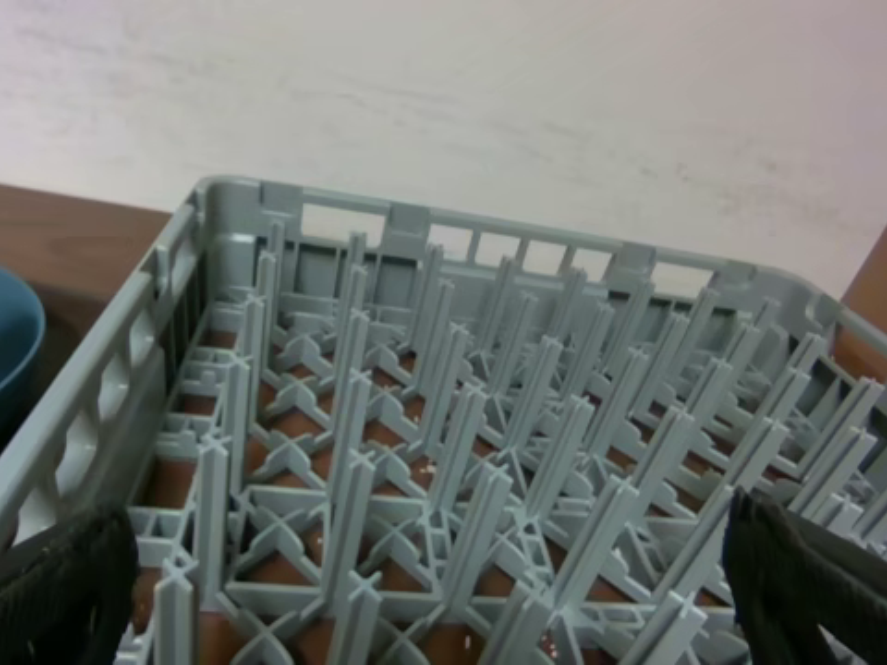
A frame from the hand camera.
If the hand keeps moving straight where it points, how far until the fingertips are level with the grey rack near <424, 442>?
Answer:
approximately 22.1cm
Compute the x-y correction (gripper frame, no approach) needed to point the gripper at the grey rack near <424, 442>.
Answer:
right 0.3cm, down 13.5cm
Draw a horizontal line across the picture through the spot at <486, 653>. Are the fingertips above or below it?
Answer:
above
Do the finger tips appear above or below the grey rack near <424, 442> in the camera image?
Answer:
below
